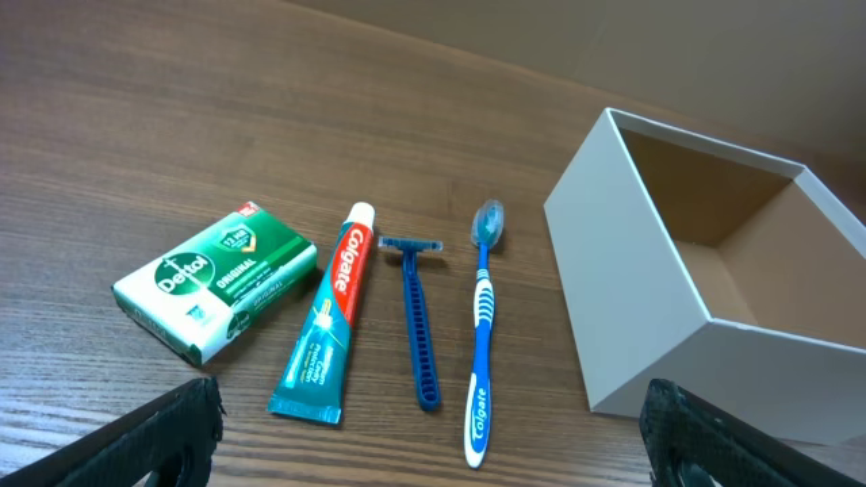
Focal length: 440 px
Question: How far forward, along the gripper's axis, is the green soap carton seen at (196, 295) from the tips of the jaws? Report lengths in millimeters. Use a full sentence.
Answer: Along the tool axis, the green soap carton seen at (196, 295) sits beyond the tool tip by 110 millimeters.

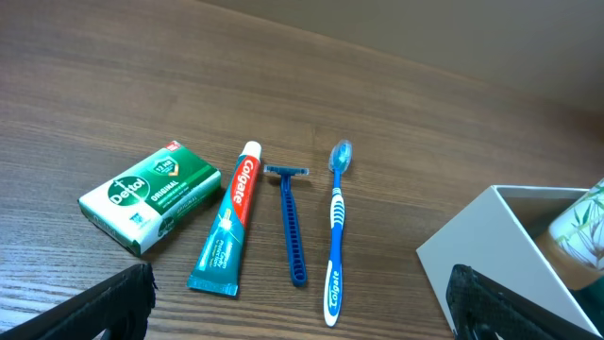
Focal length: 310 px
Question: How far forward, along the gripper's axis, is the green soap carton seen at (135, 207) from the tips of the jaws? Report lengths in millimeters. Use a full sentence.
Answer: Along the tool axis, the green soap carton seen at (135, 207) sits beyond the tool tip by 109 millimeters.

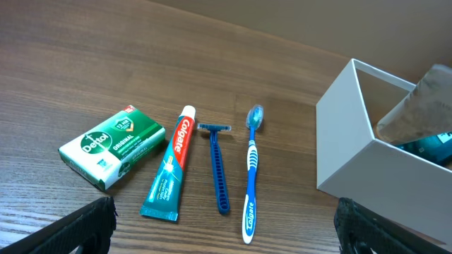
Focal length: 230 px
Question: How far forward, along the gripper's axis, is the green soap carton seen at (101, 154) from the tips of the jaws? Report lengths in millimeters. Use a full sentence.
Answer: Along the tool axis, the green soap carton seen at (101, 154) sits beyond the tool tip by 109 millimeters.

